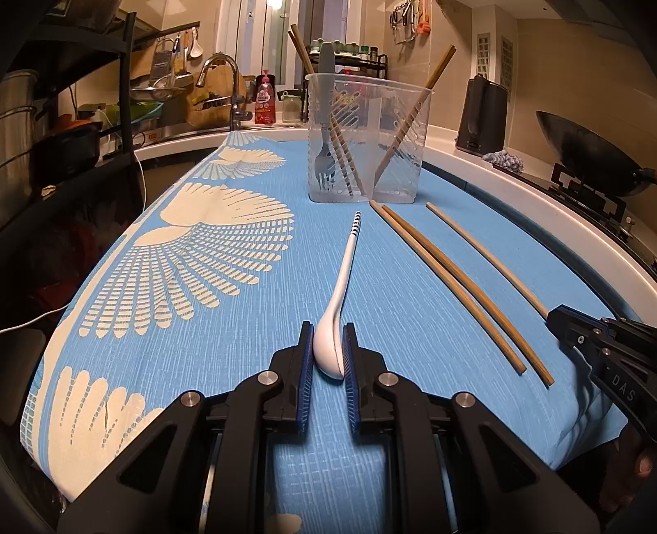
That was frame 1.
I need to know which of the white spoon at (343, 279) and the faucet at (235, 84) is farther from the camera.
The faucet is further away.

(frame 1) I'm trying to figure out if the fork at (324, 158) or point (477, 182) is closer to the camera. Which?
I'd say the fork at (324, 158).

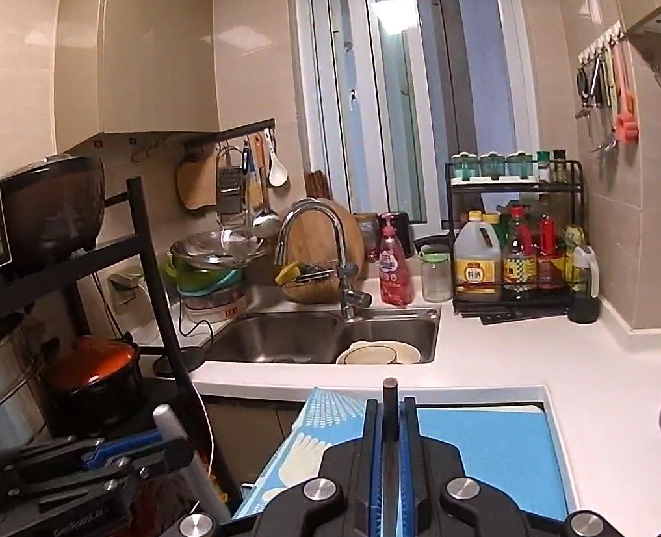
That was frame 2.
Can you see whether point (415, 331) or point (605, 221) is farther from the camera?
Point (415, 331), by depth.

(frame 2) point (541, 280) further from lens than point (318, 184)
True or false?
False.

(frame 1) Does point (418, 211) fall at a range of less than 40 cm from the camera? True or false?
True.

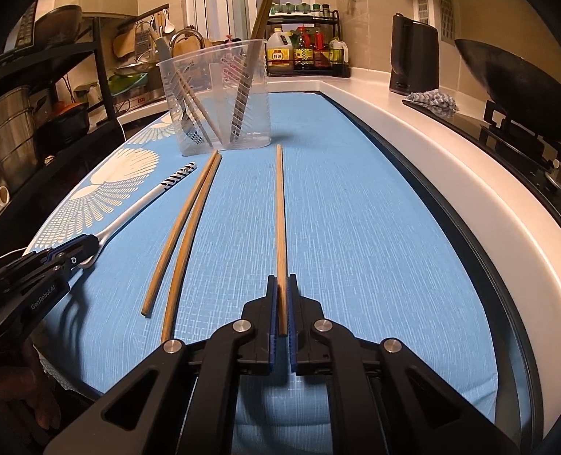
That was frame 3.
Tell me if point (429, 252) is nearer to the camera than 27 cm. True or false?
True.

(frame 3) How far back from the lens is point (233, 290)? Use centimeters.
Roughly 13.0 cm from the viewpoint.

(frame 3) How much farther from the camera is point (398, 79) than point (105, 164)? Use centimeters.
About 13.4 cm further away.

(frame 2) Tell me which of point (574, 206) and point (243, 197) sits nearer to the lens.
The closer one is point (574, 206).

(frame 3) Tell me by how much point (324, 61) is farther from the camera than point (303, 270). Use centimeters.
Depth difference is 76.2 cm.

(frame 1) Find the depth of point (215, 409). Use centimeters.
Point (215, 409) sits about 6.7 cm away.

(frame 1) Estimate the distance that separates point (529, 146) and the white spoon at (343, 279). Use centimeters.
It's about 105.2 cm.

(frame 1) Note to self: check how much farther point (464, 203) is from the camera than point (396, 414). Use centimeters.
27.9 cm behind.

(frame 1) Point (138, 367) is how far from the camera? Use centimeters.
Close to 9.5 cm.

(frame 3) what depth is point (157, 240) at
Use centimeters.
16.6 cm.

